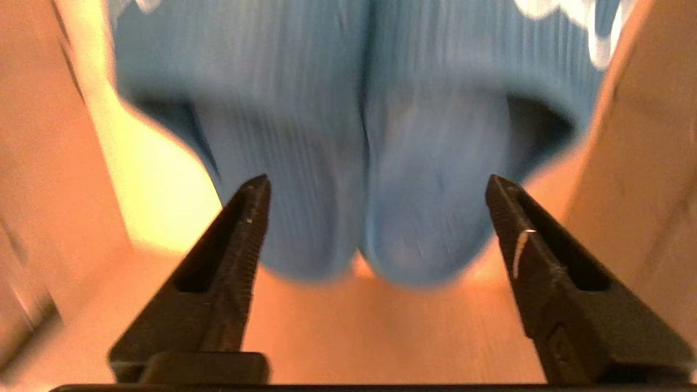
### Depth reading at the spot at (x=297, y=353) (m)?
0.243 metres.

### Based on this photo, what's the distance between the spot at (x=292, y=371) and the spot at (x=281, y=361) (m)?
0.011 metres.

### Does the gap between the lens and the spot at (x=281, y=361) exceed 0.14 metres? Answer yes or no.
Yes.

